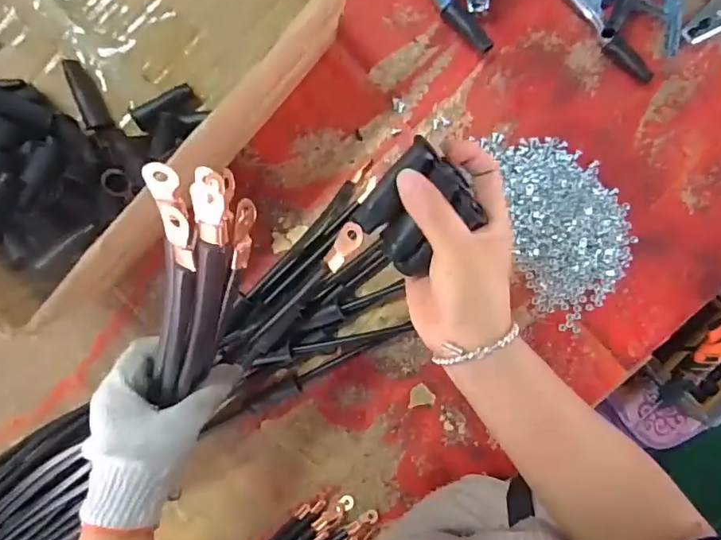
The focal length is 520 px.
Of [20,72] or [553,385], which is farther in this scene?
[20,72]

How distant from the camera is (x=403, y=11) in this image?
22.75 inches

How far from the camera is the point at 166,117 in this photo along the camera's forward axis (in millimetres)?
532

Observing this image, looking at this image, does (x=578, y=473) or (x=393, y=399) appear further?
(x=393, y=399)

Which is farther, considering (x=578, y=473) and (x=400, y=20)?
(x=400, y=20)

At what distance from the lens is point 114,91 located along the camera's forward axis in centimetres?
54.7

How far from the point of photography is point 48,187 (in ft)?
1.64

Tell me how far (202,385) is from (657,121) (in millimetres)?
540

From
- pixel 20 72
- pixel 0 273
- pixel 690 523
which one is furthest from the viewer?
pixel 20 72

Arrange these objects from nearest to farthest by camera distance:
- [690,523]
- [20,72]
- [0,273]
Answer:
[690,523], [0,273], [20,72]

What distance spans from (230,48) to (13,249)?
27.2 centimetres

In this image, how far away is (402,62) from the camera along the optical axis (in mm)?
576

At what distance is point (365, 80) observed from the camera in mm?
572

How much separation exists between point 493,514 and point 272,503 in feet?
0.82

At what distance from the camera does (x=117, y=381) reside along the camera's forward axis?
0.37 m

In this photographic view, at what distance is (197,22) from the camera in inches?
21.75

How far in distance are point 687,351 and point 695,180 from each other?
0.40 meters

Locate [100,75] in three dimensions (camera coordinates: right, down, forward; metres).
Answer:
(-0.243, -0.183, 0.544)

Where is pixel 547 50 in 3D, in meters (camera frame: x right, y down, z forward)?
(0.209, -0.239, 0.572)

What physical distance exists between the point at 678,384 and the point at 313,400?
0.63m

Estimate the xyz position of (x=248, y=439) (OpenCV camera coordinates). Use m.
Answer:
(-0.118, 0.186, 0.574)

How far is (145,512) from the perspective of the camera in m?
0.37

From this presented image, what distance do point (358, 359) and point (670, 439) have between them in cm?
68.4
